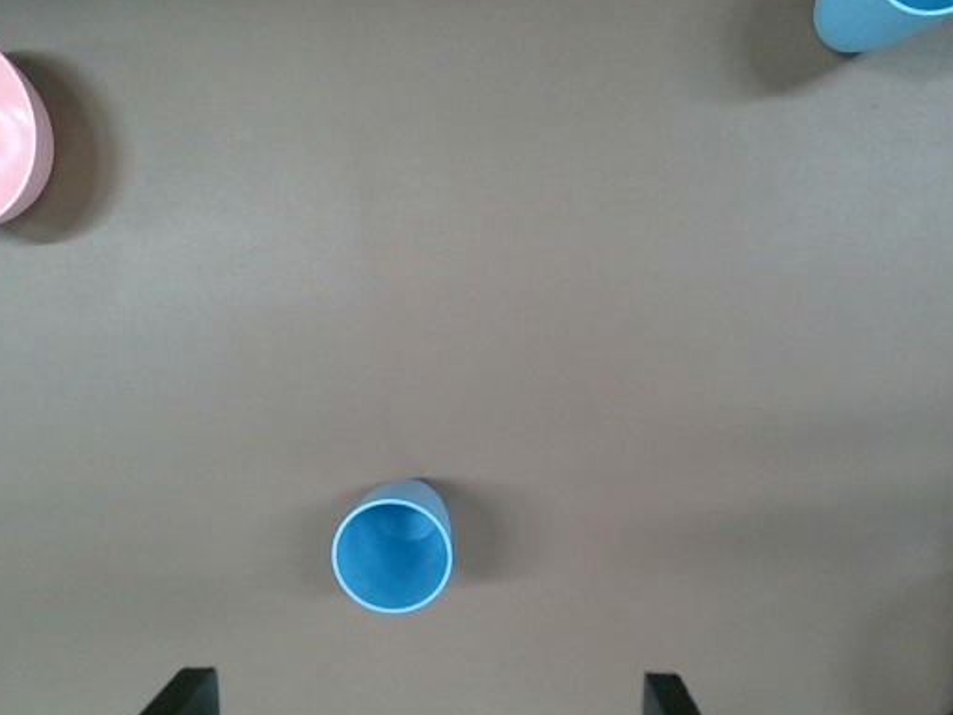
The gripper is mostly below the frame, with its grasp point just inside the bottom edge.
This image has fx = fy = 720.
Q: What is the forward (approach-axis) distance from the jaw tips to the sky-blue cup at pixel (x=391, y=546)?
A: about 384 millimetres
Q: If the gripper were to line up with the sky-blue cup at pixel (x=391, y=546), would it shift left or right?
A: left
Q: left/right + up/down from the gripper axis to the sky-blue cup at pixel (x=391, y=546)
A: left by 57 millimetres, down by 76 millimetres
